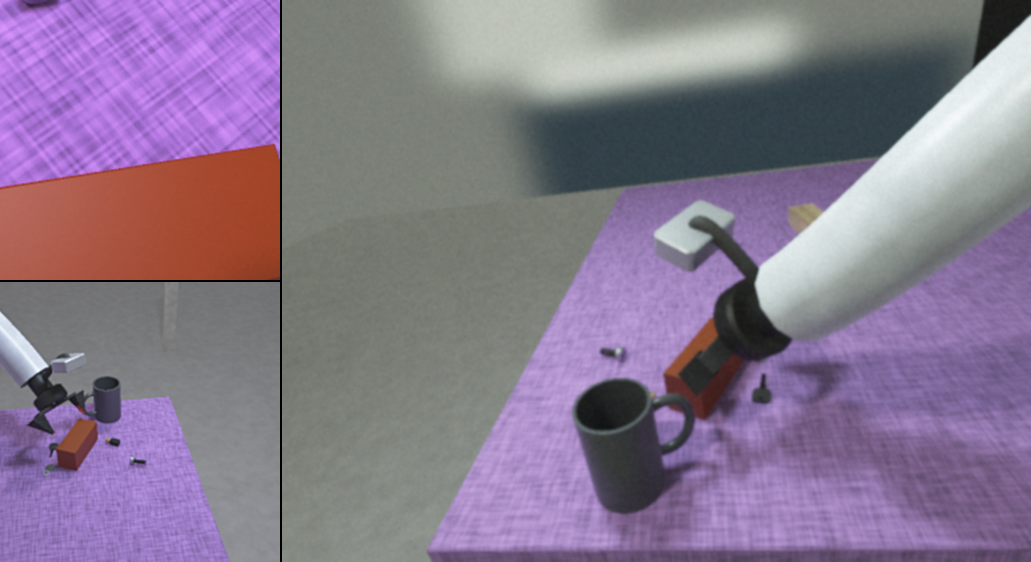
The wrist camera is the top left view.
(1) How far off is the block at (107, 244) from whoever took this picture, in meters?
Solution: The depth is 0.135 meters.
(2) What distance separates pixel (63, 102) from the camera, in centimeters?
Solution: The depth is 20.5 centimeters.
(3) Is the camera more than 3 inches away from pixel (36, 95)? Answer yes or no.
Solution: Yes
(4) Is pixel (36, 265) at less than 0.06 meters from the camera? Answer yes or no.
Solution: No
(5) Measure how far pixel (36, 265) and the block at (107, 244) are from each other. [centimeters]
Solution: Just about 2.1 centimeters.
